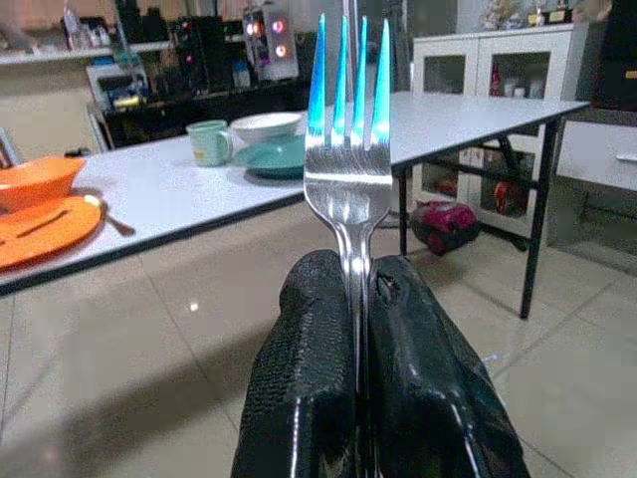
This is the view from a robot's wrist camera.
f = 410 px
Depth reading at the surface at (304, 266) in centimeters? Format: JSON
Answer: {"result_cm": 9}
How far does the camera sit from the surface at (253, 123) in centimeters? Format: JSON
Answer: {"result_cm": 88}
How far does the surface at (534, 93) lie from the point of view of this shot in centimeters? Format: JSON
Answer: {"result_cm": 143}
whats closer to the camera the surface at (566, 49) or the surface at (330, 187)
Format: JSON
Answer: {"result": "surface at (330, 187)"}
